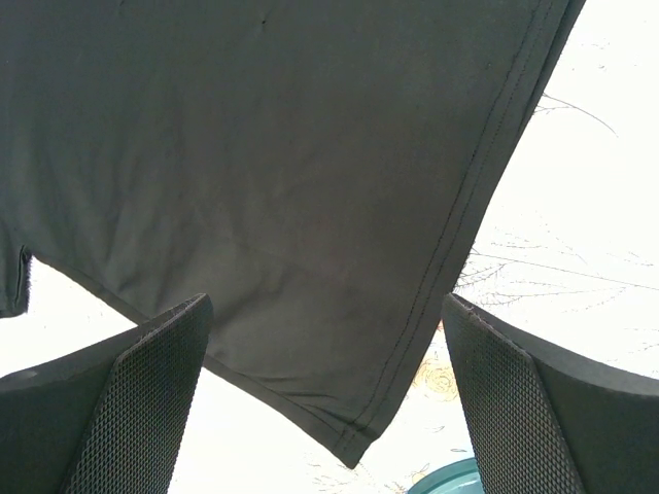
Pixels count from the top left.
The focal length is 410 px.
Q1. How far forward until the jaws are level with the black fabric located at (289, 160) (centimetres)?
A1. 14.7 cm.

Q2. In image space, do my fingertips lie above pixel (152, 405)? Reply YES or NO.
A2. YES.

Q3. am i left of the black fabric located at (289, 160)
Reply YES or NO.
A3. NO.

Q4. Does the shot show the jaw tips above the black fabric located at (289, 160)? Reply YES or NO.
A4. NO.

